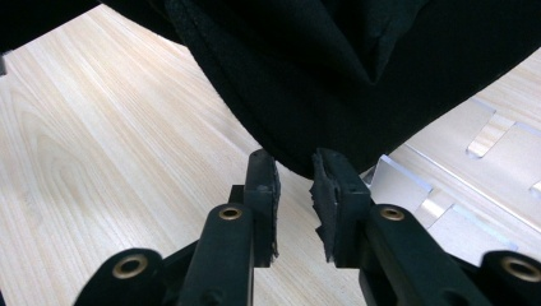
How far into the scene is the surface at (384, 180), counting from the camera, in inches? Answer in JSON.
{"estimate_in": 5.9}
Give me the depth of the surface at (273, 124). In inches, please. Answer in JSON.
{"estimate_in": 3.6}
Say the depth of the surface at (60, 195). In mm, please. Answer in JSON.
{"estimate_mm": 229}
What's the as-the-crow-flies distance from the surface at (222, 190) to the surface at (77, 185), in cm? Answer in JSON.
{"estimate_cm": 12.7}
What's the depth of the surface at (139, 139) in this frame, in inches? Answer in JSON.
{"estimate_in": 9.9}
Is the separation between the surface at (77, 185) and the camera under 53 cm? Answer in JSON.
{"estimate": true}
